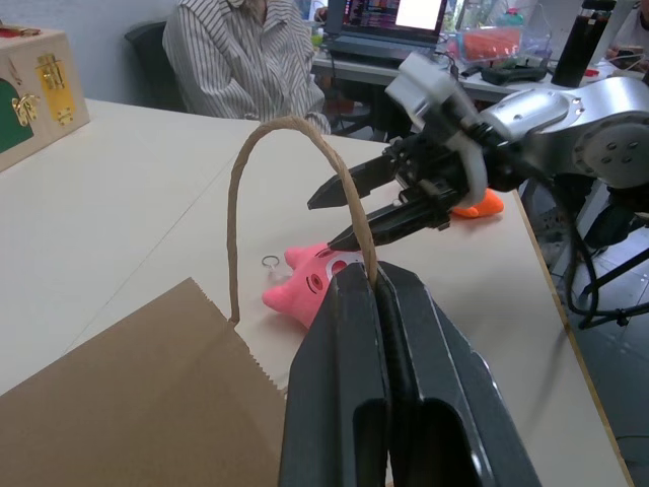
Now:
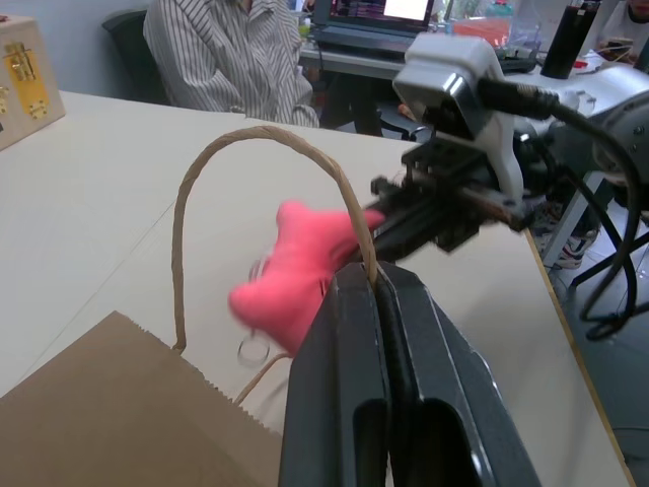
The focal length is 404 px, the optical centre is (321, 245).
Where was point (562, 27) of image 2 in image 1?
[572, 37]
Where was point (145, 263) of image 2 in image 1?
[165, 260]
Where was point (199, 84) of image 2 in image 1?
[215, 93]
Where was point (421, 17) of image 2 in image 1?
[432, 27]
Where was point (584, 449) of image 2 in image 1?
[579, 440]
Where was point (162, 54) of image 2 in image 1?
[181, 63]
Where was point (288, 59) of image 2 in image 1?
[301, 68]
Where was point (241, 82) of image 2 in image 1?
[256, 91]
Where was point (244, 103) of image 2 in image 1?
[258, 111]
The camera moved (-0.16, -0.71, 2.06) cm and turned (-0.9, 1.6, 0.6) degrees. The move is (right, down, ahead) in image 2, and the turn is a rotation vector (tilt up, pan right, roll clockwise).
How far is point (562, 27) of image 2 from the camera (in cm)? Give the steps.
In image 1: (572, 37)
Lens distortion: small
Without the rotation = (572, 37) rotated by (0.9, -1.6, -0.6) degrees = (556, 30)
Disparity in x = 556 - 562 = -6 px, too small to triangulate
Depth: about 99.4 cm
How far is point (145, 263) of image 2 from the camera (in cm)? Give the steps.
In image 1: (165, 260)
Lens distortion: small
Without the rotation = (165, 260) rotated by (0.9, -1.6, -0.6) degrees = (152, 255)
Disparity in y = 255 - 263 = -8 px, too small to triangulate
Depth: about 40.3 cm
